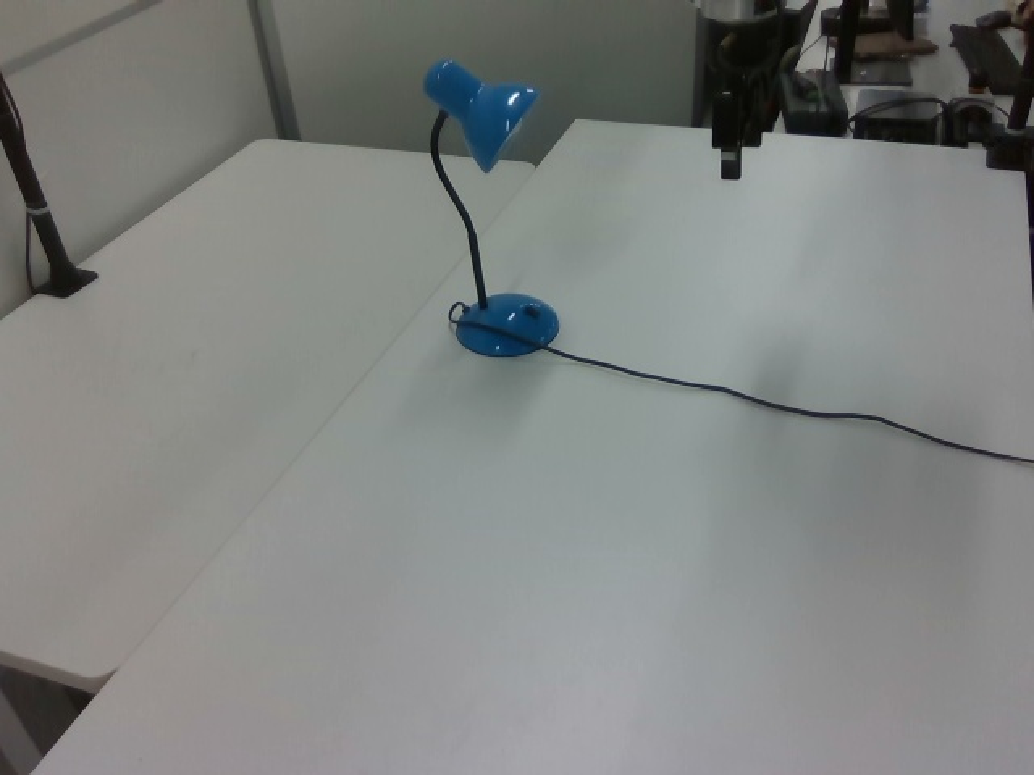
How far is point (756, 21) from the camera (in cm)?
102.3
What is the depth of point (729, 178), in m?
1.107
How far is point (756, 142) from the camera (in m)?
1.167
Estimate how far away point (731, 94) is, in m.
1.044
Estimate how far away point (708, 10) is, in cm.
102.3
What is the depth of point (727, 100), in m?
1.037
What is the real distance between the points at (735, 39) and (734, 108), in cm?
7.4
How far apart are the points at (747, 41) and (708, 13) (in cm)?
4.9
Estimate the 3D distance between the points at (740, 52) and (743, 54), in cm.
0.4
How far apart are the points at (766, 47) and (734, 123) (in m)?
0.084
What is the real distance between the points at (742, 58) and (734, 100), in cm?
4.6
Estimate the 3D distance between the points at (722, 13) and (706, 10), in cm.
2.2
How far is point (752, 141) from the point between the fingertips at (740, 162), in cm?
4.5
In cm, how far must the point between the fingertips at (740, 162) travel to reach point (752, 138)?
4.6
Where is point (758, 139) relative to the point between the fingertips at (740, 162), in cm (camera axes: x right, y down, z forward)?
2.6, -3.2, 2.1
